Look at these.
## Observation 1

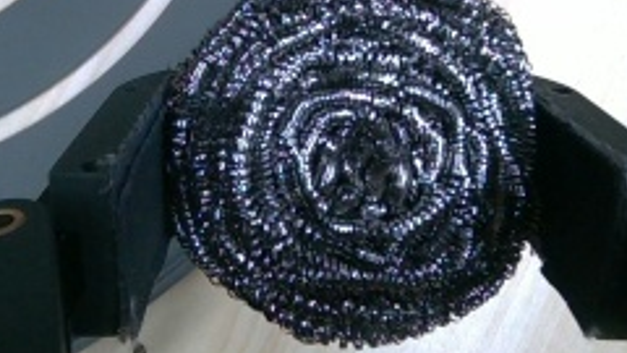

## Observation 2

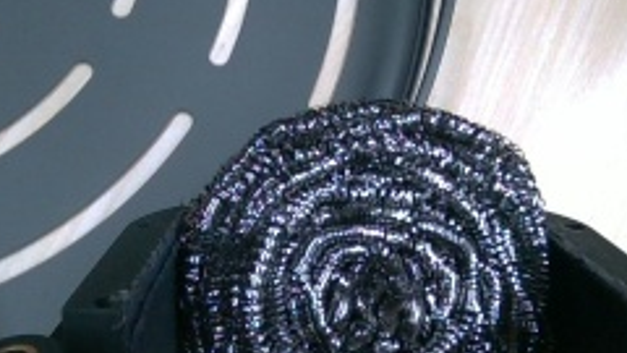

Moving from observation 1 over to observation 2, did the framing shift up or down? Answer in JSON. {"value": "up"}
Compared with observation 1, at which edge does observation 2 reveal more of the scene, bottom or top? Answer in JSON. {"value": "top"}
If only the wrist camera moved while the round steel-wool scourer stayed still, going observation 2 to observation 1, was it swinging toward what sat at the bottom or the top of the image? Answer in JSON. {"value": "the bottom"}
